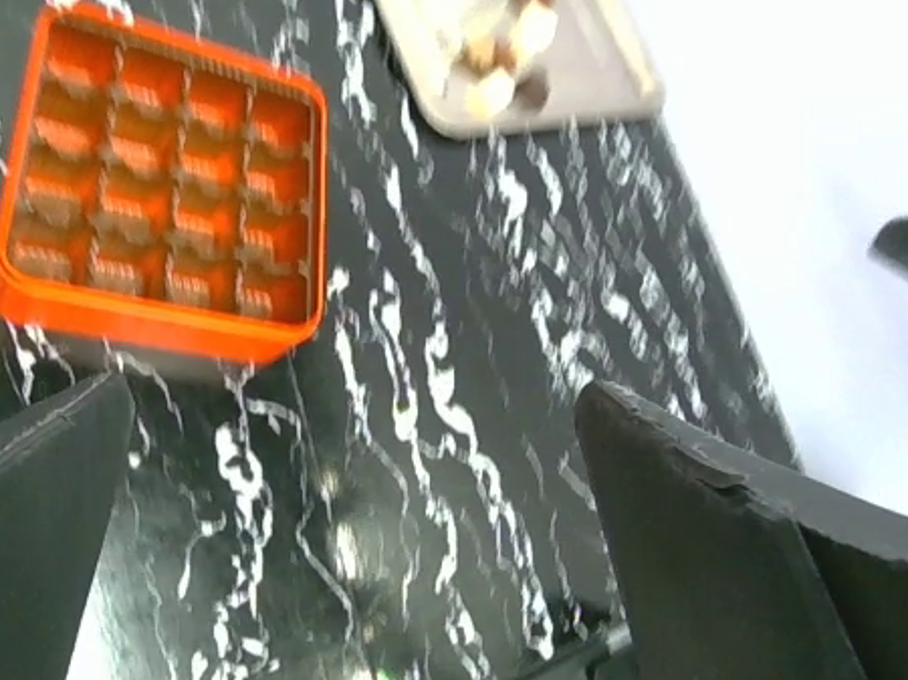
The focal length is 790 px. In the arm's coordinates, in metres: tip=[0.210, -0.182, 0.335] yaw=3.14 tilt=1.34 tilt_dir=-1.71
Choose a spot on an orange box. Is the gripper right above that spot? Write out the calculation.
Orange box: pixel (162, 224)
Going straight down, the gripper lands at: (44, 566)
Gap right in the image ~ 0.031 m
Gap up in the image ~ 0.199 m
Image right, in the arm's axes = (cos(yaw), sin(yaw)) = (cos(3.14), sin(3.14)) = (-1.000, 0.002)
Image up, in the arm's axes = (-sin(yaw), cos(yaw)) = (-0.002, -1.000)
Move = gap right * image right + gap up * image up = 0.031 * (-1.000, 0.002) + 0.199 * (-0.002, -1.000) = (-0.031, -0.199) m
Target = tip + move = (0.210, -0.182) + (-0.031, -0.199) = (0.179, -0.381) m
Distance to move = sqrt((-0.031)**2 + (-0.199)**2) = 0.201 m
Lined up (within 0.02 m)? 0.201 >= 0.02, so no
